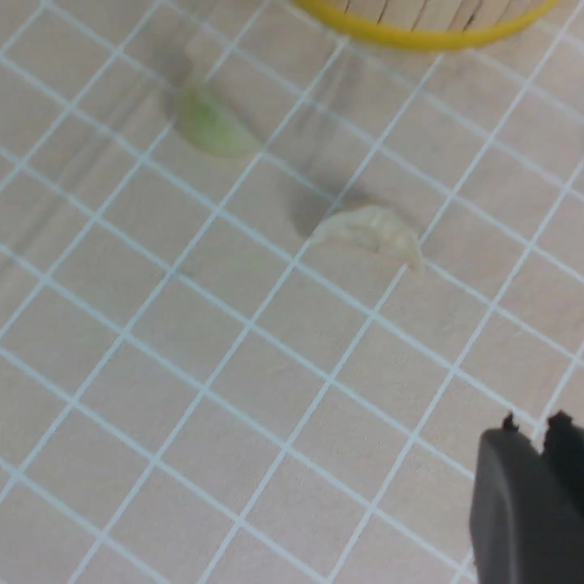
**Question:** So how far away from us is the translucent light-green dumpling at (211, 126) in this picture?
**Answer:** I'd say 39.7 cm.

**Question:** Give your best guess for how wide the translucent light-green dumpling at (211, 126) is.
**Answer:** Just about 2.8 cm.

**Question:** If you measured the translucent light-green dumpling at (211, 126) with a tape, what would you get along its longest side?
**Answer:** About 4.8 cm.

